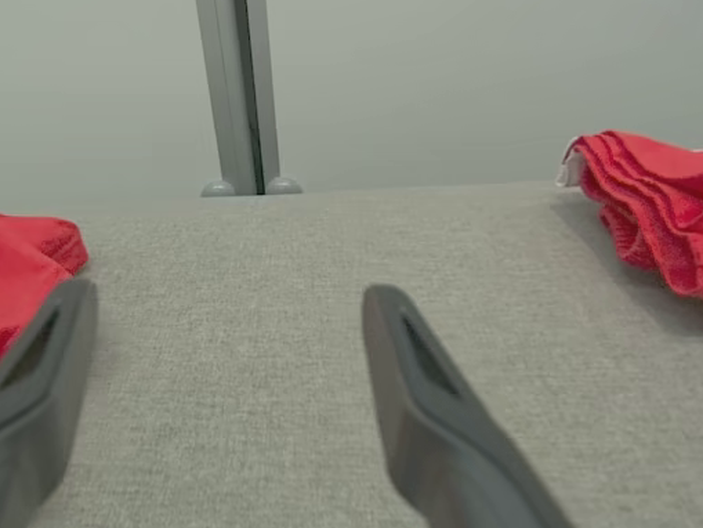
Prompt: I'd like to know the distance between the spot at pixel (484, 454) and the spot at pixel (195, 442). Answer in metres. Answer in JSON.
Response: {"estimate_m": 0.171}

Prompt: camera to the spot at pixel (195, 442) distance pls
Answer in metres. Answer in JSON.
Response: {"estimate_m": 0.230}

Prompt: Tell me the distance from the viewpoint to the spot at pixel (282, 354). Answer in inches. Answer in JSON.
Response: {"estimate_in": 10.6}

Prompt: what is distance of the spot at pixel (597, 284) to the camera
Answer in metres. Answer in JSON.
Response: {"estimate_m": 0.315}

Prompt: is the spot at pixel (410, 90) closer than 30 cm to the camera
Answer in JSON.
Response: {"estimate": false}

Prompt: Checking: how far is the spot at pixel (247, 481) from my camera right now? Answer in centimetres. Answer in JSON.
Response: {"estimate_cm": 21.7}

